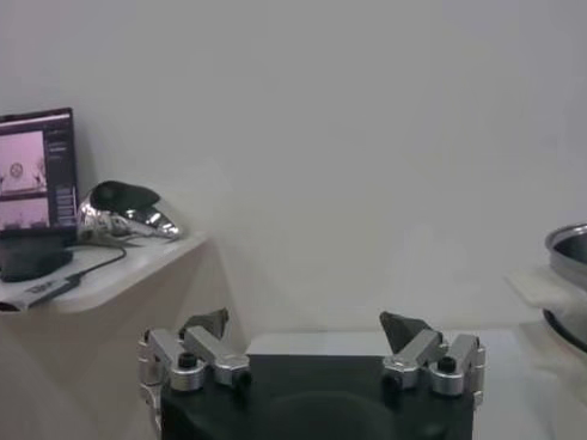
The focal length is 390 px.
<question>Depth estimate for the spot at x=160, y=232, please. [inches] Format: JSON</question>
<answer>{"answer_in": 27.5}</answer>
<question>Depth estimate for the spot at x=232, y=118, please. [inches] Format: JSON</question>
<answer>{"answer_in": 28.5}</answer>
<question>Depth estimate for the spot at x=402, y=242, please. [inches] Format: JSON</question>
<answer>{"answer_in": 27.5}</answer>
<question>Depth estimate for the spot at x=334, y=346, please. [inches] Format: JSON</question>
<answer>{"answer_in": 27.0}</answer>
<question>Depth estimate for the spot at x=121, y=304, please. [inches] Format: JSON</question>
<answer>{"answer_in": 32.6}</answer>
<question>Depth estimate for the spot at x=158, y=140, please. [inches] Format: JSON</question>
<answer>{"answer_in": 29.7}</answer>
